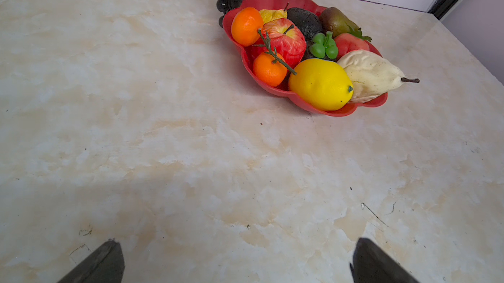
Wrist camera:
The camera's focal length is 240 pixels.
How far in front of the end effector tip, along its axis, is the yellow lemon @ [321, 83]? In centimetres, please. 20.6 cm.
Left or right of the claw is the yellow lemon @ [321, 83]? Right.
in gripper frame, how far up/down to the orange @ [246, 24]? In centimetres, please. Up: 5.1 cm.
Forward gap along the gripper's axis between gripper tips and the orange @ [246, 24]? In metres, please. 0.247 m.
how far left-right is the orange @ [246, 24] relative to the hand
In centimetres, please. Right: 1.6 cm.
